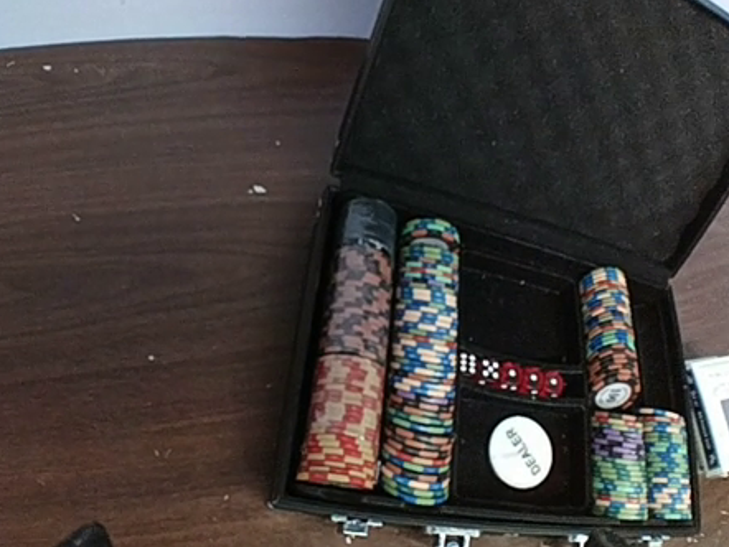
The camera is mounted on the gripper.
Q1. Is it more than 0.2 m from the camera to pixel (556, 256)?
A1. yep

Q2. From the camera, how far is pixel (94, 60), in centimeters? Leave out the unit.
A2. 40.0

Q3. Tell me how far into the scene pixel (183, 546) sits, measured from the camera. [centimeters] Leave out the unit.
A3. 25.8

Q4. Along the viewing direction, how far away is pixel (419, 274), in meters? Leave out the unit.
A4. 0.337

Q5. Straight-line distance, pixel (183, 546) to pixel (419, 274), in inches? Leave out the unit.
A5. 8.2

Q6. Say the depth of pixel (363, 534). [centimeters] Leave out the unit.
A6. 26.1

